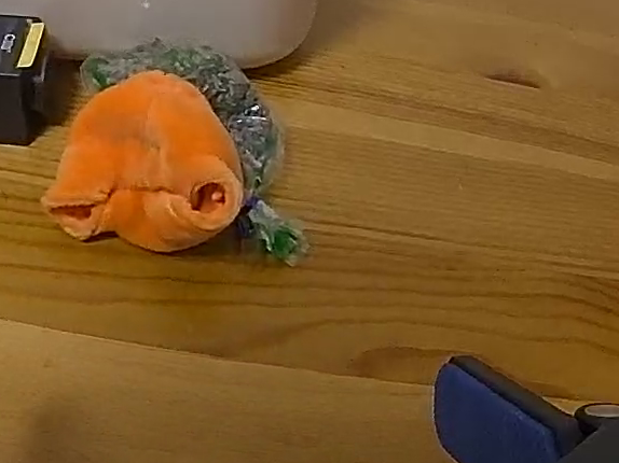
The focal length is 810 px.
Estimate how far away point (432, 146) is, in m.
0.289
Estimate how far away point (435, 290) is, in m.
0.245
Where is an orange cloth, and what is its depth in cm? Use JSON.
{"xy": [152, 163], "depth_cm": 23.1}
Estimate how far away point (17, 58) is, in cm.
25.8
